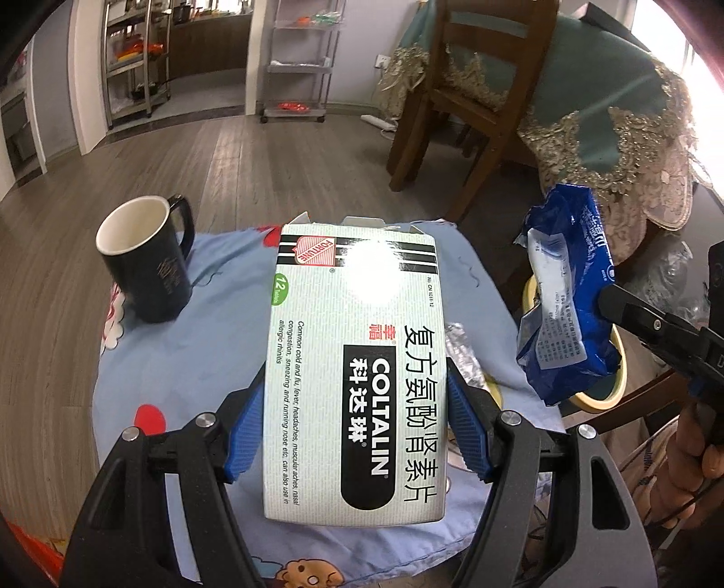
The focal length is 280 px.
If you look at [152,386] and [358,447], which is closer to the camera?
[358,447]

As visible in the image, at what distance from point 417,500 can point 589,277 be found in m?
0.14

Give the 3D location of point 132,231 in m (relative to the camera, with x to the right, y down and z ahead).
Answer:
(-0.217, -0.062, 0.198)

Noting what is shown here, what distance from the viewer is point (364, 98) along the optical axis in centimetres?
141.1

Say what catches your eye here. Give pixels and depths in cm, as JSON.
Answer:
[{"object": "pack", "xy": [561, 299], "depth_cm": 13.0}, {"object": "pale green Coltalin medicine box", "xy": [353, 362], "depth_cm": 10.0}, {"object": "black mug", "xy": [145, 258], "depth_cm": 18.5}, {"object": "wooden chair", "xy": [471, 104], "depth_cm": 55.5}, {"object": "crumpled foil blister", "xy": [462, 358], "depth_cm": 26.6}, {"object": "light blue cartoon cloth", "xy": [181, 362], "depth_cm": 23.0}]

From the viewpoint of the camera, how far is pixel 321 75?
1150mm

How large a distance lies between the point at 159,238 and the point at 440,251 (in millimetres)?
359

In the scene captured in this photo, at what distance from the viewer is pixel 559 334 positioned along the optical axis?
12.6 centimetres

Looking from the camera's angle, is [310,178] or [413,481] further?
[310,178]

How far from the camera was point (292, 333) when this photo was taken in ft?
0.34

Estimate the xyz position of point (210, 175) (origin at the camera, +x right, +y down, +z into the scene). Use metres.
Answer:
(-0.535, -0.435, 0.834)

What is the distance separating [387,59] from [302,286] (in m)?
1.77

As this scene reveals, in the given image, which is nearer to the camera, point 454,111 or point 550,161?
point 550,161

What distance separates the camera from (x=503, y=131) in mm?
481

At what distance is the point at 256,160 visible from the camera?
935mm

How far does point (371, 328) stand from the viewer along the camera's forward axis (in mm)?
105

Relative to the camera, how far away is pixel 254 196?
79.3 centimetres

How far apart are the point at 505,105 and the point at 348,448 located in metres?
0.68
